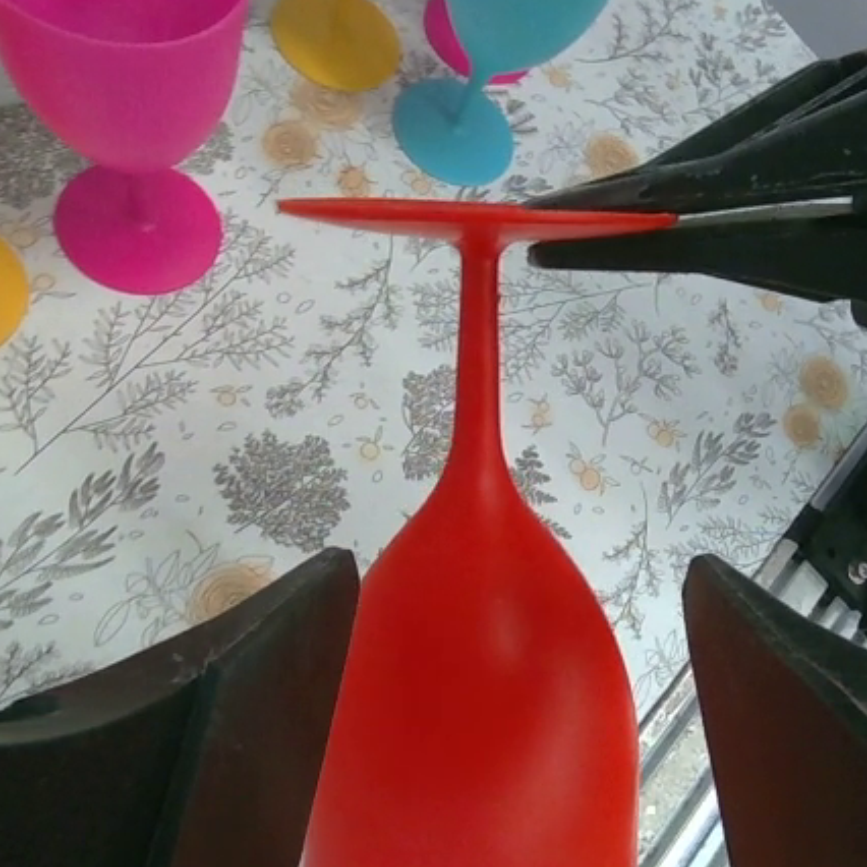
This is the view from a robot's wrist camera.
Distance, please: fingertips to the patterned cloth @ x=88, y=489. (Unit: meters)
roughly 0.273 m

